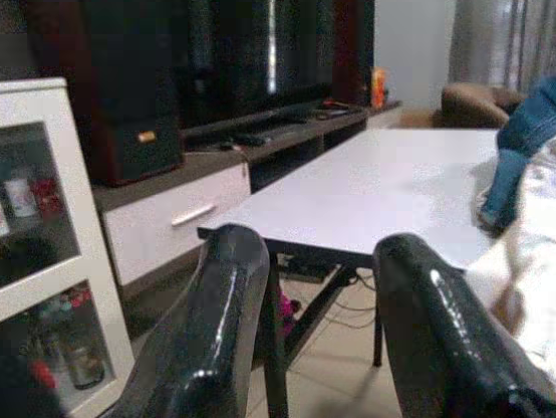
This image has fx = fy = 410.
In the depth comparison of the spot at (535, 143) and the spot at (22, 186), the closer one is the spot at (535, 143).
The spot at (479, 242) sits 15.8 in from the camera.
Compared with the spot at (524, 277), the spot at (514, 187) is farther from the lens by 4.4 in.
